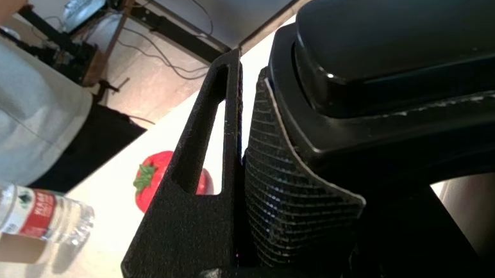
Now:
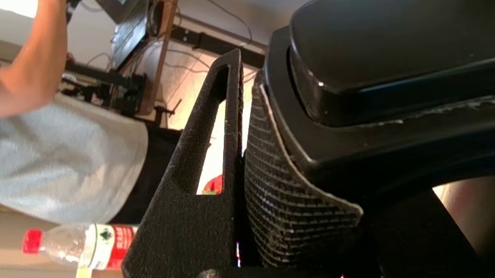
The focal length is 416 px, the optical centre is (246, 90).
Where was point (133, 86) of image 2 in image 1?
[81, 55]
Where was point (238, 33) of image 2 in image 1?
[196, 25]
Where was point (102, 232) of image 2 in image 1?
[22, 195]
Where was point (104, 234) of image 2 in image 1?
[24, 197]
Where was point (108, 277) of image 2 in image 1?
[20, 243]
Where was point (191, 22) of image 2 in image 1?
[152, 4]
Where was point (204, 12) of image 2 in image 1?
out of view
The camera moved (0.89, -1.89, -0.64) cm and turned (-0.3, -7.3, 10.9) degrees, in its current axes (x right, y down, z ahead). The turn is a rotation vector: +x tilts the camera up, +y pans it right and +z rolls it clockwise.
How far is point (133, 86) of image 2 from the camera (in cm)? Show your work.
Same point in image 1: (81, 55)
Lens distortion: small
Corrected for the turn = (81, 55) rotated by (0.3, 7.3, -10.9) degrees = (136, 80)
Shift in y = 80 - 86 = -6 px, too small to triangulate
Depth ≈ 117.4 cm
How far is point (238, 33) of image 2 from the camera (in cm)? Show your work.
Same point in image 1: (196, 25)
Lens distortion: small
Corrected for the turn = (196, 25) rotated by (0.3, 7.3, -10.9) degrees = (237, 29)
Shift in y = 29 - 33 = -4 px, too small to triangulate
Depth ≈ 202.7 cm
